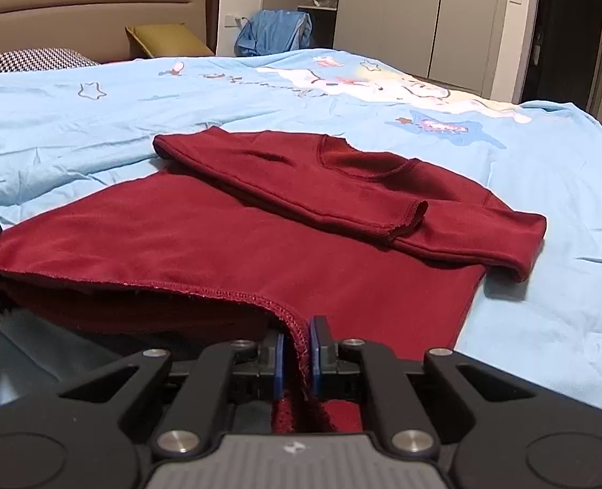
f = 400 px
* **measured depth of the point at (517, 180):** 0.594 m
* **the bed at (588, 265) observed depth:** 0.382 m
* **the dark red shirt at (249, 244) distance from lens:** 0.366 m
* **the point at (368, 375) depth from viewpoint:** 0.084 m
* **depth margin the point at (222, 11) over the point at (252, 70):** 1.125 m
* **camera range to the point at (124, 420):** 0.061 m
